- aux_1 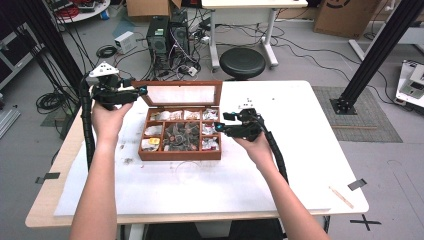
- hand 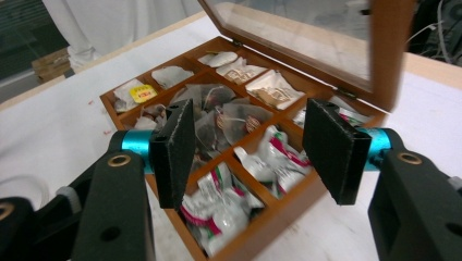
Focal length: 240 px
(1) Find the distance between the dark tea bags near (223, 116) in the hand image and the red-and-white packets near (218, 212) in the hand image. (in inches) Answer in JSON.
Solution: {"value_in": 4.0}
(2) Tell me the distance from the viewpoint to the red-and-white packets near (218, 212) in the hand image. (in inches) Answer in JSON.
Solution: {"value_in": 6.6}
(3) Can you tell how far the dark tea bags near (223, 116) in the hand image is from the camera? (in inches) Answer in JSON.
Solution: {"value_in": 9.4}
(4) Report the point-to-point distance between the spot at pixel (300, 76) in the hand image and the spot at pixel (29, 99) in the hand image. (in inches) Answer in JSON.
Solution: {"value_in": 19.0}
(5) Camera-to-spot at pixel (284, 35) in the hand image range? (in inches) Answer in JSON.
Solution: {"value_in": 9.3}
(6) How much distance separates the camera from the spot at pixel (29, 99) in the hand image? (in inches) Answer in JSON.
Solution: {"value_in": 17.1}
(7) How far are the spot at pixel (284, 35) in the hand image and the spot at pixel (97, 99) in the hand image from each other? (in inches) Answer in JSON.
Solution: {"value_in": 12.6}
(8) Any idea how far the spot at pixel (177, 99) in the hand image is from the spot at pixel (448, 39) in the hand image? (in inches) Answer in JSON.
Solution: {"value_in": 63.0}
